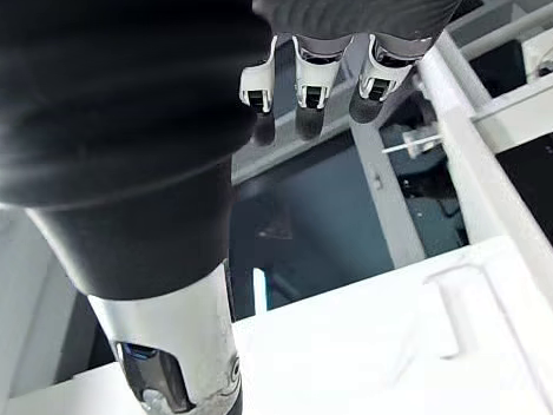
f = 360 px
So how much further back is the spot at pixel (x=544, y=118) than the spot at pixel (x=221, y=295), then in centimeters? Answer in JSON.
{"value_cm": 60.6}
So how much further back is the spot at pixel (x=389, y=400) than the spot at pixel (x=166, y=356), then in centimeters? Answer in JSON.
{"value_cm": 93.3}
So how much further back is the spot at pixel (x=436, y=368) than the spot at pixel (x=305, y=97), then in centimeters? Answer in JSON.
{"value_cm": 80.8}
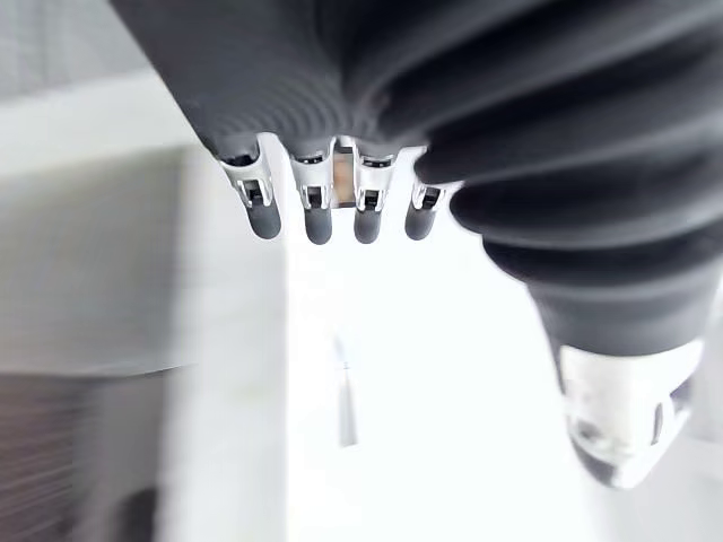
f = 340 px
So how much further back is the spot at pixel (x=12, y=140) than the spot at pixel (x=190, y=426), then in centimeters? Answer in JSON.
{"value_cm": 3.6}
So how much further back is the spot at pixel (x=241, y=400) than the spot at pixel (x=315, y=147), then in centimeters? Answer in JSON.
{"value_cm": 6.9}
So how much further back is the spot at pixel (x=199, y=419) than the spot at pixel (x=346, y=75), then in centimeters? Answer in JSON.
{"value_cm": 7.3}
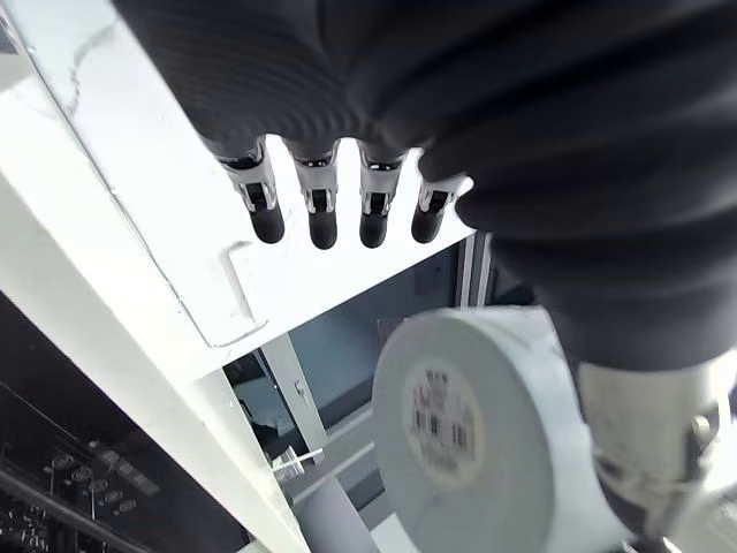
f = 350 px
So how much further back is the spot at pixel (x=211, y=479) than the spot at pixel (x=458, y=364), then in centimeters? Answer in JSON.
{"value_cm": 13.6}
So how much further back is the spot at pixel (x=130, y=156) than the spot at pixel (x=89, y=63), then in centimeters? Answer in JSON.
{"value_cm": 8.6}
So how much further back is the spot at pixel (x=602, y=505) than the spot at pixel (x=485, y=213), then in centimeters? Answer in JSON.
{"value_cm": 6.4}
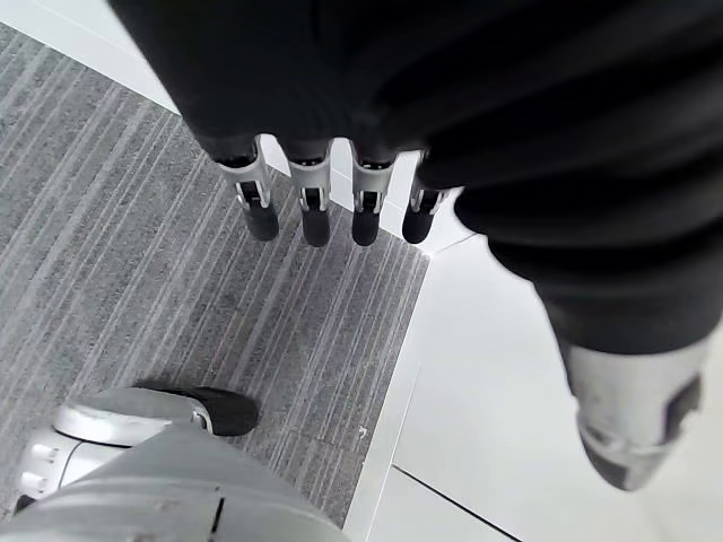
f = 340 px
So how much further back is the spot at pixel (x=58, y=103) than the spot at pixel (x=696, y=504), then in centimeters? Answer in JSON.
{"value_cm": 31.3}
